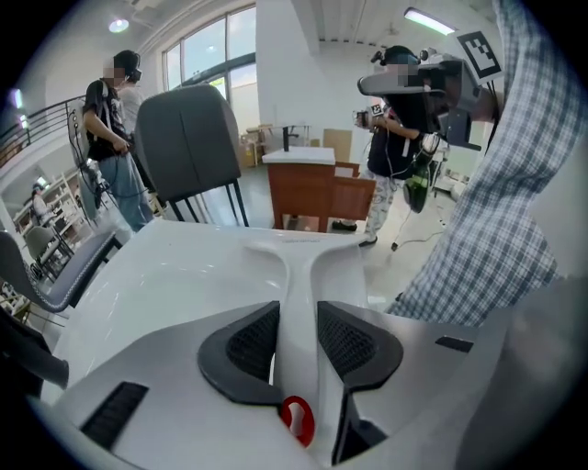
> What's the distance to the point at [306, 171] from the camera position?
The estimated depth of the point at [306, 171] from the camera is 0.75 m.
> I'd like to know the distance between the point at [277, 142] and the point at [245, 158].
The estimated distance from the point at [245, 158] to the point at [277, 142] is 0.76 m.
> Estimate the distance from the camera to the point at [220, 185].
Looking through the camera, the point at [220, 185] is about 0.61 m away.
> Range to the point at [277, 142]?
From the lens, the point at [277, 142] is about 2.64 m away.
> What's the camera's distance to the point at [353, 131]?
From the lens, the point at [353, 131] is about 2.36 m away.
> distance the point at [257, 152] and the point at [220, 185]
As the crow flies, the point at [257, 152] to the point at [220, 185] is 2.55 m.
